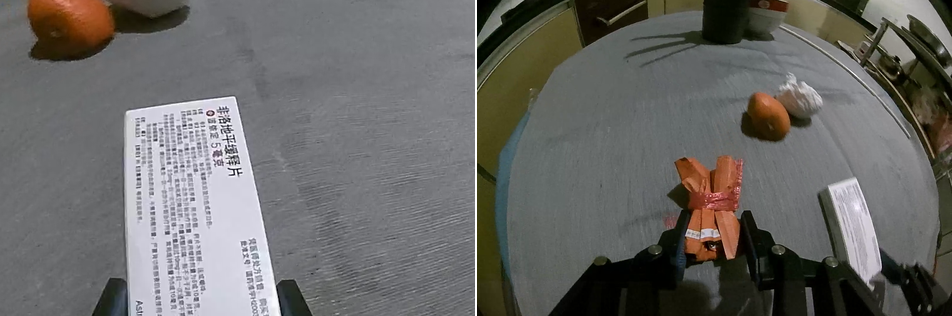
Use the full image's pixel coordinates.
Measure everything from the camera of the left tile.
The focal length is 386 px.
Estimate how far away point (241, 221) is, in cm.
12.0
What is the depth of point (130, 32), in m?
0.203
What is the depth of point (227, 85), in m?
0.177
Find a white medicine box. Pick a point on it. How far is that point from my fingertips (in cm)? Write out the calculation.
Where the fingertips would meet: at (200, 292), depth ≈ 12.9 cm
White medicine box: at (196, 224), depth ≈ 12.0 cm
Ahead = object depth − fingertip depth = 12.0 − 12.9 = -0.9 cm
Right of the fingertips ≈ -0.1 cm
Down from the fingertips ≈ -2.5 cm
Straight-line distance = √(ahead² + right² + down²) = √((-0.9)² + (-0.1)² + (-2.5)²) = 2.7 cm
